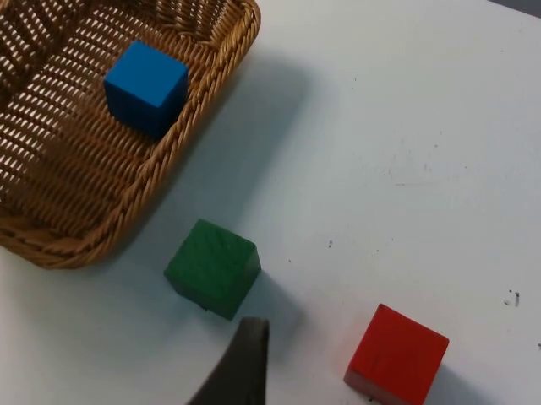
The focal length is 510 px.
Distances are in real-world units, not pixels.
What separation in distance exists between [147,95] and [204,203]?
0.10 m

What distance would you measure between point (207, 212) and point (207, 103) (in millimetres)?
91

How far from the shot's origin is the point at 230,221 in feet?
1.42

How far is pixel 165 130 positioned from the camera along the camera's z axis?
0.46m

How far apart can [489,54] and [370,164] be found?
173 millimetres

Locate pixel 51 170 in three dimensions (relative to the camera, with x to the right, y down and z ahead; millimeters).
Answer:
(-190, -41, 453)

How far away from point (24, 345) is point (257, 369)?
14.26 inches

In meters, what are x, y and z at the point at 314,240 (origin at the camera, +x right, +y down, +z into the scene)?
(0.037, 0.019, 0.421)

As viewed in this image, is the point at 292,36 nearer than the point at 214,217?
No

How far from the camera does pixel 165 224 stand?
0.43 meters

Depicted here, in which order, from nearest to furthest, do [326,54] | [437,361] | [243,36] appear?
[437,361], [243,36], [326,54]

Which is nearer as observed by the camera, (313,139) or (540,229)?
(540,229)

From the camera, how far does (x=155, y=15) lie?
522mm

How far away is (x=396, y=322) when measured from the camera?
33.6cm

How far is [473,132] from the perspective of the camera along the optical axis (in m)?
0.46

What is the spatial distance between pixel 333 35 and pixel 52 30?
27.3cm

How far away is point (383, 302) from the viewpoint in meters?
0.40

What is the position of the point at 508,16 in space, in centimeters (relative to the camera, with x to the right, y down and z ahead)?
(24.0, -20.3, 52.3)

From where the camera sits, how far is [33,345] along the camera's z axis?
1.291ft

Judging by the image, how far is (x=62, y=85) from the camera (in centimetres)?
49.4

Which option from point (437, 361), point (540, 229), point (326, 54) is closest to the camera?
point (437, 361)

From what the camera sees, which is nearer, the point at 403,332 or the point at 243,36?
the point at 403,332

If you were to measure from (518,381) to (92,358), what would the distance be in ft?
1.01
